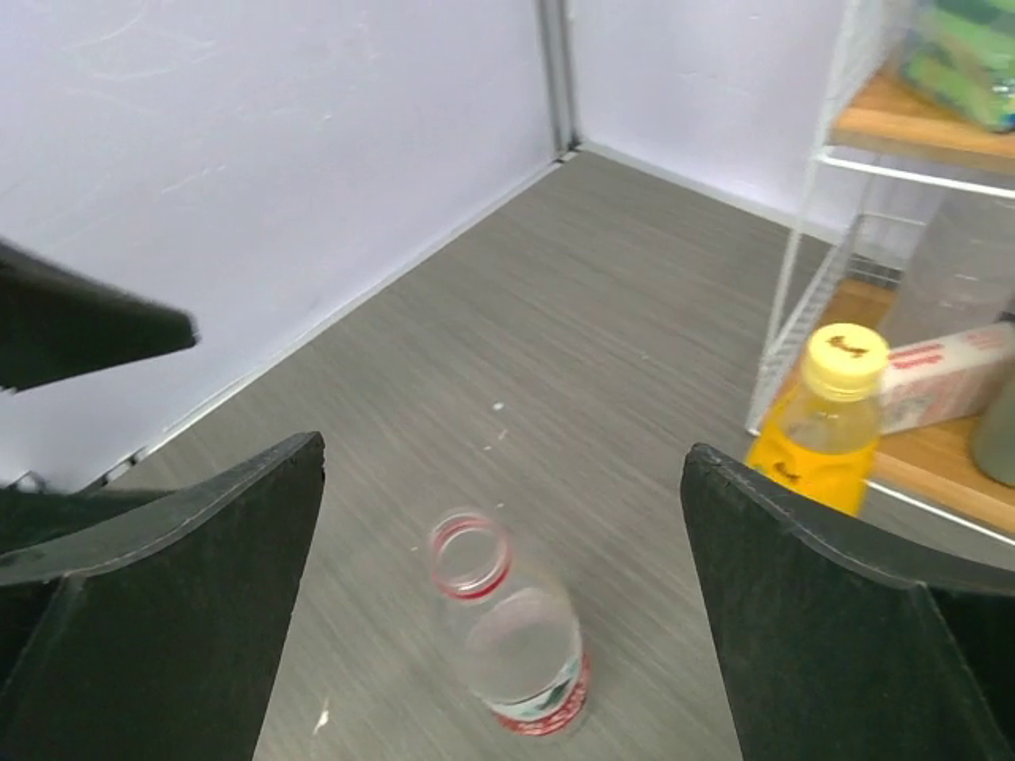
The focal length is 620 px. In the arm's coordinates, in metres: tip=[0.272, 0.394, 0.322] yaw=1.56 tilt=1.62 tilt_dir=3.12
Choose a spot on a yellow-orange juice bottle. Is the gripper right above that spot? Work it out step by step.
Yellow-orange juice bottle: at (815, 444)
Going straight down, the gripper lands at: (597, 745)
Gap right in the picture ≈ 0.120 m
Gap up in the picture ≈ 0.079 m
Picture right, in the arm's axes = (cos(yaw), sin(yaw)) = (cos(1.56), sin(1.56)) = (0.011, 1.000)
Picture up, in the arm's axes = (-sin(yaw), cos(yaw)) = (-1.000, 0.011)
Move = gap right × picture right + gap up × picture up = 0.120 × (0.011, 1.000) + 0.079 × (-1.000, 0.011) = (-0.078, 0.121) m
New position = tip + move = (0.272, 0.394) + (-0.078, 0.121) = (0.194, 0.515) m
Distance to move = √((-0.078)² + 0.121²) = 0.144 m
Lined up (within 0.02 m)? 0.144 ≥ 0.02, so no
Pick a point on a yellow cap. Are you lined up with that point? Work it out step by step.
Yellow cap: at (847, 355)
Going straight down, the gripper lands at: (597, 745)
Gap right in the picture ≈ 0.129 m
Gap up in the picture ≈ 0.090 m
Picture right, in the arm's axes = (cos(yaw), sin(yaw)) = (cos(1.56), sin(1.56)) = (0.011, 1.000)
Picture up, in the arm's axes = (-sin(yaw), cos(yaw)) = (-1.000, 0.011)
Move = gap right × picture right + gap up × picture up = 0.129 × (0.011, 1.000) + 0.090 × (-1.000, 0.011) = (-0.089, 0.130) m
New position = tip + move = (0.272, 0.394) + (-0.089, 0.130) = (0.183, 0.524) m
Distance to move = √((-0.089)² + 0.130²) = 0.158 m
Lined up (within 0.02 m)? 0.158 ≥ 0.02, so no
